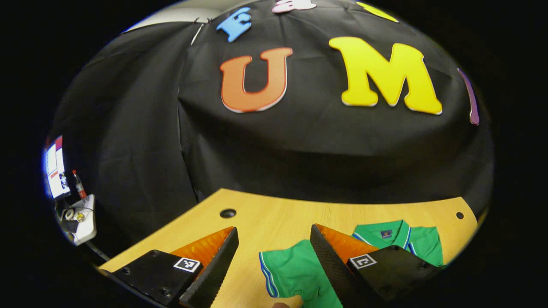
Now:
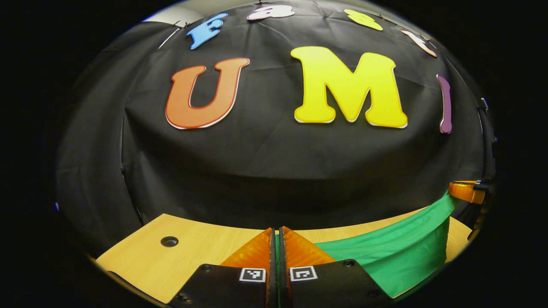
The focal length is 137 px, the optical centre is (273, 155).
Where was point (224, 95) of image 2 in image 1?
[276, 81]
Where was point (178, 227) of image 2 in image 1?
[236, 200]
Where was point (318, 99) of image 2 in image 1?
[361, 84]
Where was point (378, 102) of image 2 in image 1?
[415, 89]
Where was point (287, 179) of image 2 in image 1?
[337, 156]
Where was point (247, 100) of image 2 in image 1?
[298, 86]
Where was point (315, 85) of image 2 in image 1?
[357, 72]
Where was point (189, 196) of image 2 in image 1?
[246, 172]
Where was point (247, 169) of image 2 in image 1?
[302, 146]
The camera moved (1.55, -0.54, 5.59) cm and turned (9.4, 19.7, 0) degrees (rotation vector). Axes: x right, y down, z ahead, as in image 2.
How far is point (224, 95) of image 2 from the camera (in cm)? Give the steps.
Match in image 1: (276, 81)
Lens distortion: too large to triangulate
Estimated depth ≈ 34.0 cm
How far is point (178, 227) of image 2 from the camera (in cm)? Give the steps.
Match in image 1: (236, 200)
Lens distortion: too large to triangulate
Estimated depth ≈ 26.5 cm
